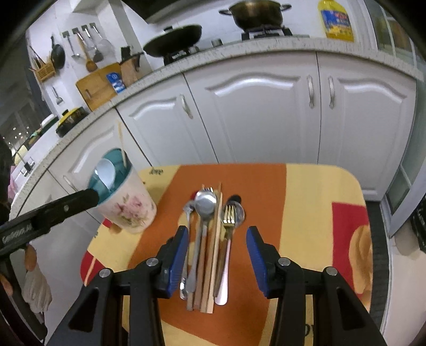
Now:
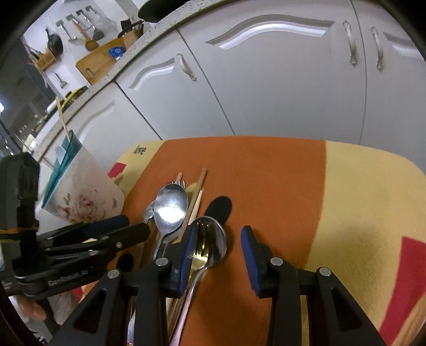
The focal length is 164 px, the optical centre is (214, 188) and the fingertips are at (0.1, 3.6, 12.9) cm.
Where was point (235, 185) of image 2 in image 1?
[240, 189]
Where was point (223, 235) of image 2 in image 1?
[241, 209]
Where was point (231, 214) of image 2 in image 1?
[241, 202]
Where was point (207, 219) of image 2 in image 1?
[231, 202]
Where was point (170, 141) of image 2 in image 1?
[185, 166]
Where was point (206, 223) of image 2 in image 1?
[231, 204]
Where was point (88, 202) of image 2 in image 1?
[138, 202]
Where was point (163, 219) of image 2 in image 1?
[203, 210]
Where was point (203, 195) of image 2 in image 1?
[223, 195]
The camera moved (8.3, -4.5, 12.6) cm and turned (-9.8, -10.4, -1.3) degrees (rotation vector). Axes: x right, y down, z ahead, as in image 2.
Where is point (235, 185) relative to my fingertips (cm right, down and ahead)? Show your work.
Same point in image 1: (240, 189)
Lens distortion: small
Corrected for the turn = (240, 189) rotated by (9.8, 10.4, 1.3) degrees = (273, 161)
Parallax in x = 273 - 235 = 38 px
Pixels from centre = 273 - 214 = 59 px
Depth = (focal length * move right - pixels from centre * move ahead) / parallax = (164 * 8.3 - 59 * 12.6) / 38 = (1361.2 - 743.4) / 38 = 617.8 / 38 = 16.3 cm
Right of the camera = (x - centre x) * depth / focal length = (235 - 214) * 16.3 / 164 = 2.1 cm
Down from the camera = (y - centre y) * depth / focal length = (185 - 188) * 16.3 / 164 = -0.3 cm
From the fingertips = (right, down, depth) - fingertips = (2.1, -0.3, 16.3) - (0.1, 3.6, 12.9) = (2.0, -3.9, 3.4) cm
Between the fingers? no
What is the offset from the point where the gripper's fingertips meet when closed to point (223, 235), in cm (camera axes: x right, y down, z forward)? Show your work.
Same point in image 1: (241, 209)
Lens distortion: small
Corrected for the turn = (241, 209) rotated by (9.8, 10.4, 1.3) degrees = (272, 182)
Parallax in y = 182 - 235 = -53 px
Pixels from centre = 182 - 188 = -6 px
Depth = (focal length * move down - pixels from centre * move ahead) / parallax = (164 * (-4.5) - (-6) * 12.6) / (-53) = (-738 - (-75.6)) / (-53) = -662.4 / (-53) = 12.5 cm
Right of the camera = (x - centre x) * depth / focal length = (223 - 214) * 12.5 / 164 = 0.7 cm
Down from the camera = (y - centre y) * depth / focal length = (235 - 188) * 12.5 / 164 = 3.6 cm
From the fingertips = (right, down, depth) - fingertips = (0.7, 3.6, 12.5) - (0.1, 3.6, 12.9) = (0.6, 0.0, -0.4) cm
Between the fingers? yes
